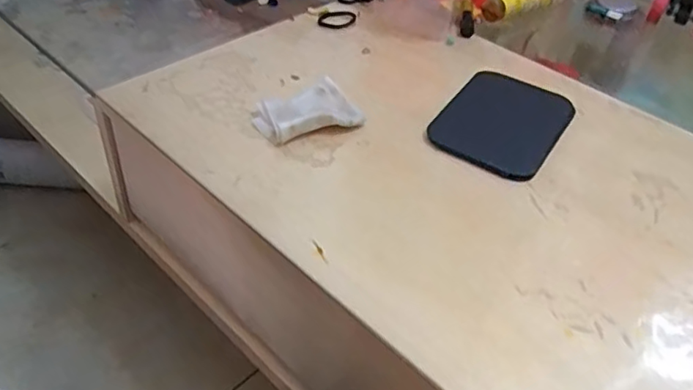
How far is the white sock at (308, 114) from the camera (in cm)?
56.5
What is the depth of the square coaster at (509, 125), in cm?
58.2
